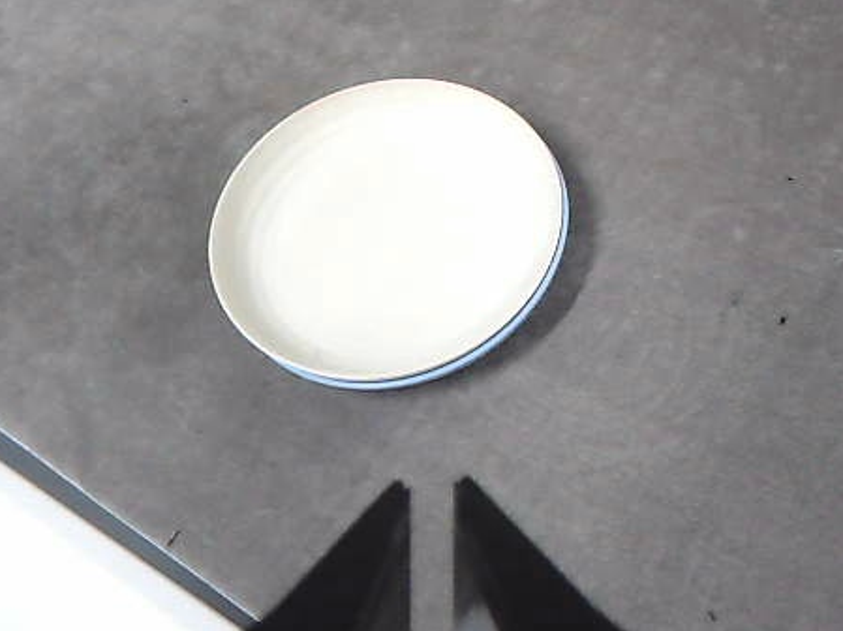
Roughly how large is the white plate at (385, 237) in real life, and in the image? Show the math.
Physical span: about 19.9 cm
Edge pixels: (241, 331), (536, 134)
Apparent span = sqrt((536 - 241)^2 + (331 - 134)^2) = 355 px
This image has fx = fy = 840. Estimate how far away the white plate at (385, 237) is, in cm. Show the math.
Distance = focal length * physical span / apparent span = 840 * 19.9 / 355 = 47.1 cm
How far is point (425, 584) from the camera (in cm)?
39.7
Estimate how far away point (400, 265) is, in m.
0.481
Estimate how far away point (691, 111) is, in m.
0.495
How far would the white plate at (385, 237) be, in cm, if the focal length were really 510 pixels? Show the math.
Distance = focal length * physical span / apparent span = 510 * 19.9 / 355 = 28.6 cm
